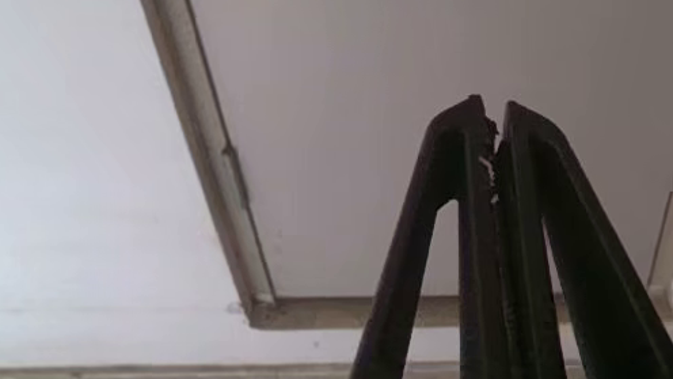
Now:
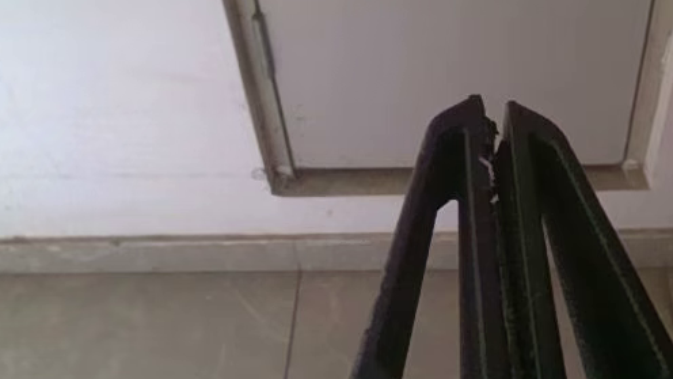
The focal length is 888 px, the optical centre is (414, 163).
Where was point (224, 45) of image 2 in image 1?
[190, 182]
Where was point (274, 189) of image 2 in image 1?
[253, 322]
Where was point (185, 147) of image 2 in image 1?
[150, 282]
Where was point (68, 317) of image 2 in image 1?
out of view
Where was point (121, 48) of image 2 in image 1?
[70, 185]
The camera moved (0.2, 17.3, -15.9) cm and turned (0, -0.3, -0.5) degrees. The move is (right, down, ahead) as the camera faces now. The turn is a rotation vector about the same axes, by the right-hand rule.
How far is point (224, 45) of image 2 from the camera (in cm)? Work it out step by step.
Match in image 1: (190, 182)
Lens distortion: small
With the camera's turn undone = (190, 182) rotated by (0, 0.3, 0.5) degrees = (195, 180)
Shift in y = 180 - 45 = 135 px
Pixels from centre = 180 - 163 = 17 px
Depth = (focal length * move down - pixels from centre * move ahead) / shift = (888 * 17.3 - 17 * (-15.9)) / 135 = (15362.4 - (-270.3)) / 135 = 15632.7 / 135 = 115.8 cm
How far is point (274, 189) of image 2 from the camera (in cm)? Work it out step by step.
Match in image 1: (253, 322)
Lens distortion: small
With the camera's turn undone = (253, 322) rotated by (0, 0.3, 0.5) degrees = (256, 320)
Shift in y = 320 - 189 = 131 px
Pixels from centre = 320 - 163 = 157 px
Depth = (focal length * move down - pixels from centre * move ahead) / shift = (888 * 17.3 - 157 * (-15.9)) / 131 = (15362.4 - (-2496.3)) / 131 = 17858.7 / 131 = 136.3 cm
